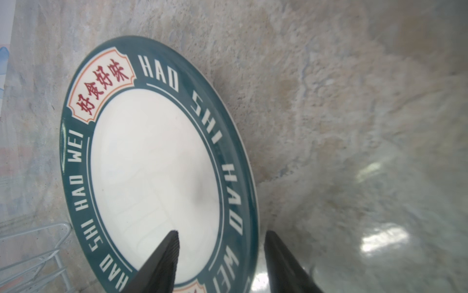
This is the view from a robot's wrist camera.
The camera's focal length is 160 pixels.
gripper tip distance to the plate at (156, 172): 64 mm
